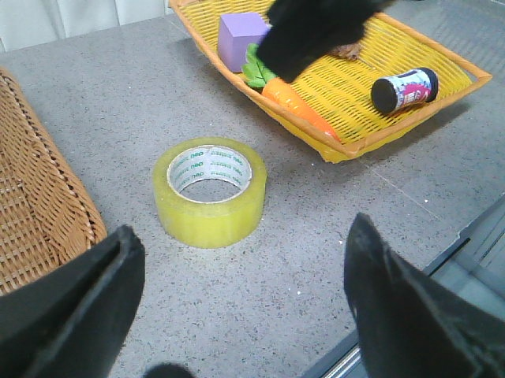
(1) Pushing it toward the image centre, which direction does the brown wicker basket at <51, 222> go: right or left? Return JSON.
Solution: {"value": "right"}
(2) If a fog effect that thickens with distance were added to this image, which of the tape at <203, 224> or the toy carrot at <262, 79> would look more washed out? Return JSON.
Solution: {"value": "the toy carrot"}
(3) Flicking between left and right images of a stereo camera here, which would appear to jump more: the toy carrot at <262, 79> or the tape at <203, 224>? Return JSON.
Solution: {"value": "the tape"}
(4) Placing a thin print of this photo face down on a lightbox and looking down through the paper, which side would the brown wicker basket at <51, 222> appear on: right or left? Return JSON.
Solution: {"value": "right"}
